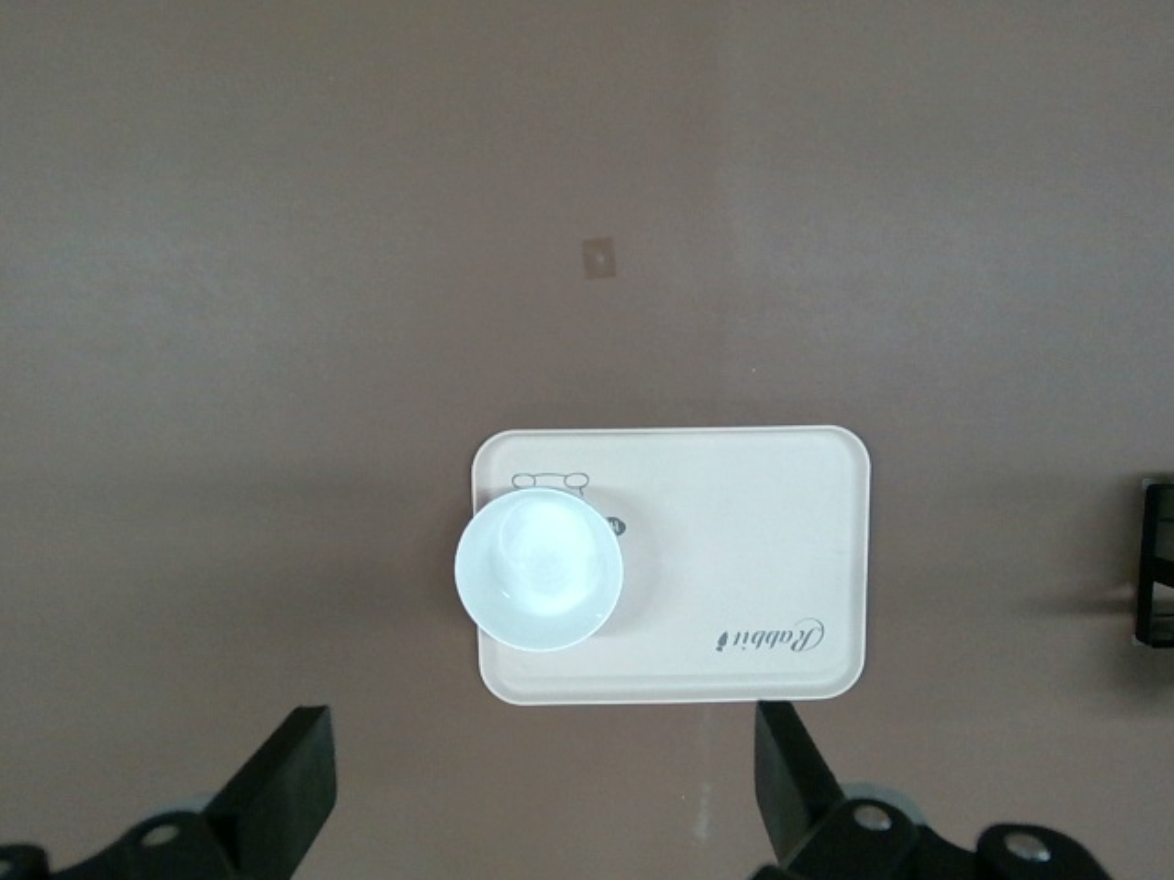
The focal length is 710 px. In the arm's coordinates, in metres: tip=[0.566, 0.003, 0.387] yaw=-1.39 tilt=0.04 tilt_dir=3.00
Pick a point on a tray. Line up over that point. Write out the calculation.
Tray: at (740, 523)
Going straight down, the gripper lands at: (586, 465)
Offset right in the image ≈ 0.119 m
Offset up in the image ≈ -0.048 m
Image right, in the arm's axes = (cos(yaw), sin(yaw)) = (cos(-1.39), sin(-1.39)) = (0.180, -0.984)
Image up, in the arm's axes = (-sin(yaw), cos(yaw)) = (0.984, 0.180)
Move = offset right · image right + offset up · image up = 0.119 · (0.180, -0.984) + (-0.048) · (0.984, 0.180) = (-0.026, -0.126) m
Goal = tip + move = (0.566, 0.003) + (-0.026, -0.126) = (0.540, -0.123) m
Length of the move = √((-0.026)² + (-0.126)²) = 0.129 m
Lined up before the move (within 0.02 m)? 0.129 ≥ 0.02, so no
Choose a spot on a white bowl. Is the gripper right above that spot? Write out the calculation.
White bowl: at (540, 563)
Going straight down, the gripper lands at: (586, 465)
Offset right in the image ≈ -0.037 m
Offset up in the image ≈ -0.073 m
Image right, in the arm's axes = (cos(yaw), sin(yaw)) = (cos(-1.39), sin(-1.39)) = (0.180, -0.984)
Image up, in the arm's axes = (-sin(yaw), cos(yaw)) = (0.984, 0.180)
Move = offset right · image right + offset up · image up = -0.037 · (0.180, -0.984) + (-0.073) · (0.984, 0.180) = (-0.078, 0.023) m
Goal = tip + move = (0.566, 0.003) + (-0.078, 0.023) = (0.488, 0.026) m
Length of the move = √((-0.078)² + 0.023²) = 0.081 m
Lined up (within 0.02 m)? 0.081 ≥ 0.02, so no
